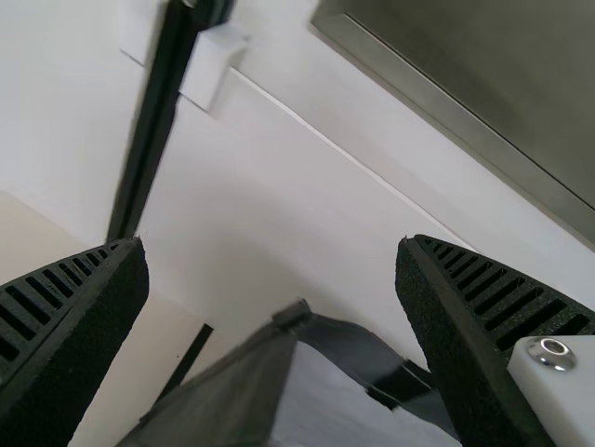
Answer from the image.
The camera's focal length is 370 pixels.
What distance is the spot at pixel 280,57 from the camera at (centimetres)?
It's roughly 46.0 cm from the lens.
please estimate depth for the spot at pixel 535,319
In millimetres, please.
The depth is 73 mm.
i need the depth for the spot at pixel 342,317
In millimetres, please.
Close to 476 mm.
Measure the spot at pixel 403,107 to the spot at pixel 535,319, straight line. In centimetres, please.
The distance is about 41.7 cm.
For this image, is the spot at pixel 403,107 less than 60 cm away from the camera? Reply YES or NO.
YES
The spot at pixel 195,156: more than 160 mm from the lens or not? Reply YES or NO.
YES
